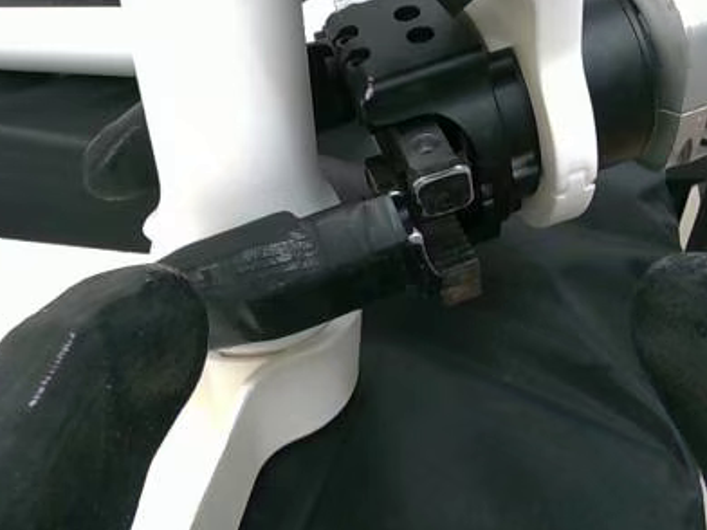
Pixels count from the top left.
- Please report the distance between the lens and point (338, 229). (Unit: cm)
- Estimated at 13.5 cm.
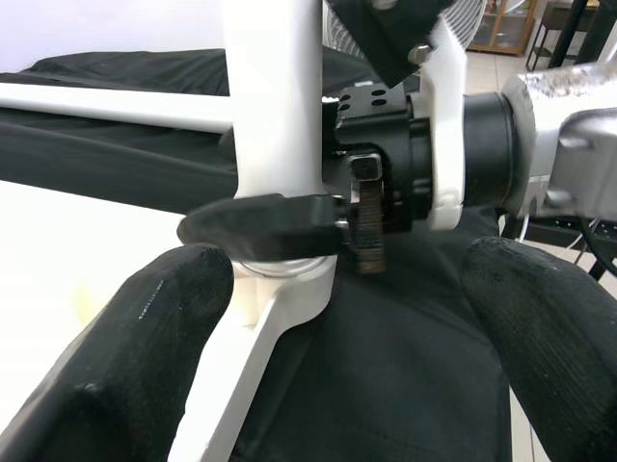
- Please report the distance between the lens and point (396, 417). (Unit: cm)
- Estimated at 16.3 cm.
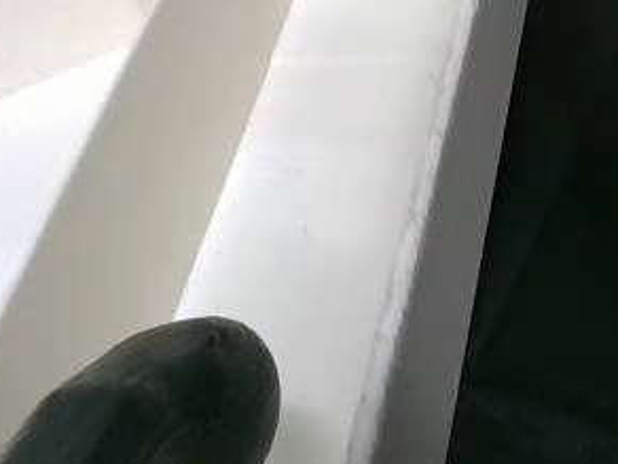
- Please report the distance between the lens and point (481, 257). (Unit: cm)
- Estimated at 13.0 cm.
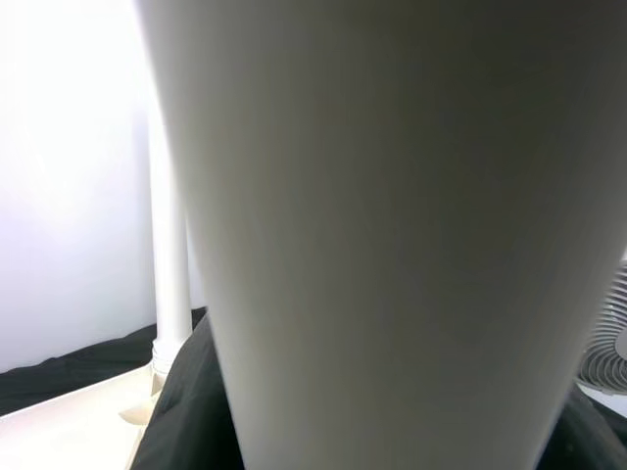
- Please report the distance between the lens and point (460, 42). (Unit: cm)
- Estimated at 3.7 cm.
